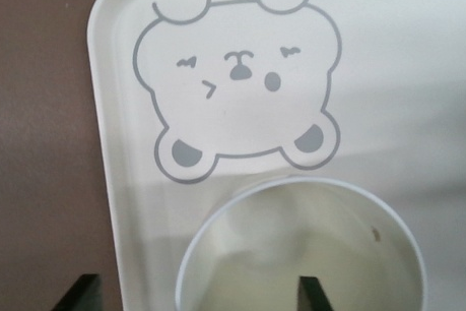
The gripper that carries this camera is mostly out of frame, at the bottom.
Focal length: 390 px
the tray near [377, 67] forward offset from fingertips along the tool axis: 4 cm
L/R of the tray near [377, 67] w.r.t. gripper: Right
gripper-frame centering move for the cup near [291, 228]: Right by 4 cm / up by 2 cm
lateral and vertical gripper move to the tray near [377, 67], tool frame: Right by 9 cm / up by 10 cm
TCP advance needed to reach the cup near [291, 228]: 3 cm
